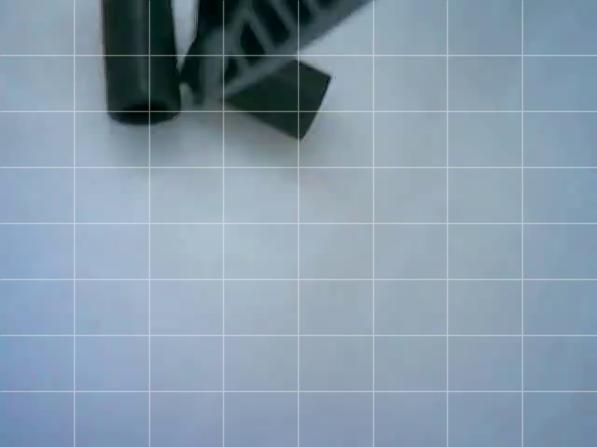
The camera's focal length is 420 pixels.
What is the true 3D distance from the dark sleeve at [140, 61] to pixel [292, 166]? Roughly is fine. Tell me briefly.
approx 101 mm
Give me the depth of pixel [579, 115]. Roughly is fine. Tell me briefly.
I'd say 260 mm.
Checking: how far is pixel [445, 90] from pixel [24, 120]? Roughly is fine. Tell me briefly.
About 247 mm.
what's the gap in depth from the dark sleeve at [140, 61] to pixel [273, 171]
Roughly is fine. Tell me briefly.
Pixel [273, 171] sits 61 mm further back.
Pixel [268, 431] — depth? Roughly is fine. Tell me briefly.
275 mm from the camera.
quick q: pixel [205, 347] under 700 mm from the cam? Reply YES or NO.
YES
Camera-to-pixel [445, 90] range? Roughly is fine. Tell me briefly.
255 mm from the camera.
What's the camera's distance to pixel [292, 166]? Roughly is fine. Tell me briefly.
Maybe 256 mm.
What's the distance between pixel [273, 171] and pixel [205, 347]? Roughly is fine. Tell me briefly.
Around 118 mm, point to point.
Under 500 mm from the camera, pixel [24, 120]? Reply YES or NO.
YES
